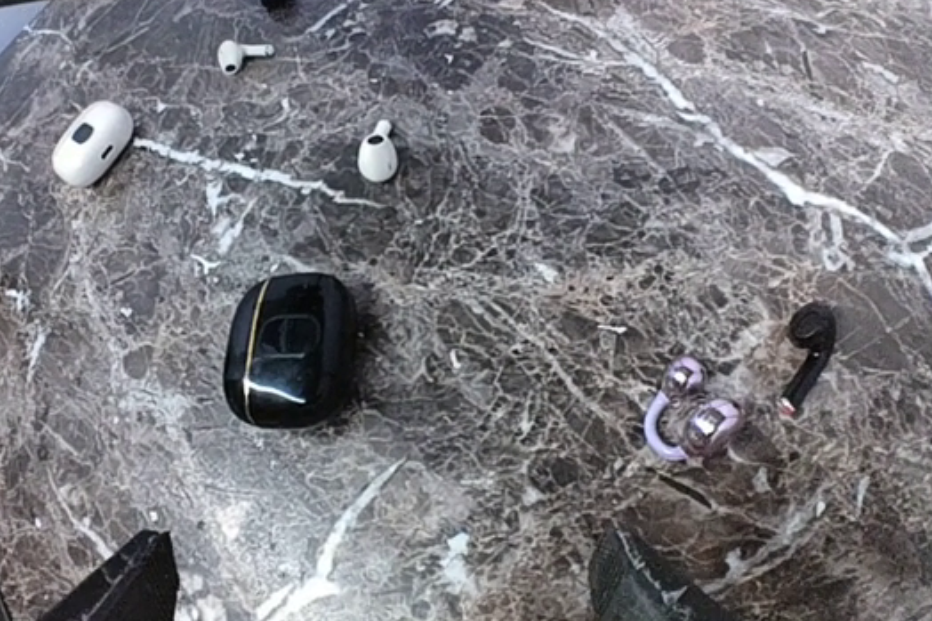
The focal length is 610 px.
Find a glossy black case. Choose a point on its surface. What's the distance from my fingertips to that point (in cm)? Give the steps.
Where the fingertips would meet: at (383, 569), depth ≈ 9.4 cm
Glossy black case: at (289, 360), depth ≈ 18.5 cm
Ahead = object depth - fingertip depth = 18.5 - 9.4 = 9.1 cm
Right of the fingertips ≈ -2.9 cm
Down from the fingertips ≈ -2.1 cm
Total distance = √(ahead² + right² + down²) = √(9.1² + (-2.9)² + (-2.1)²) = 9.8 cm
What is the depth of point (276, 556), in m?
0.178
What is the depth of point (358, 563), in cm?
16.8
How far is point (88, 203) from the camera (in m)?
0.313
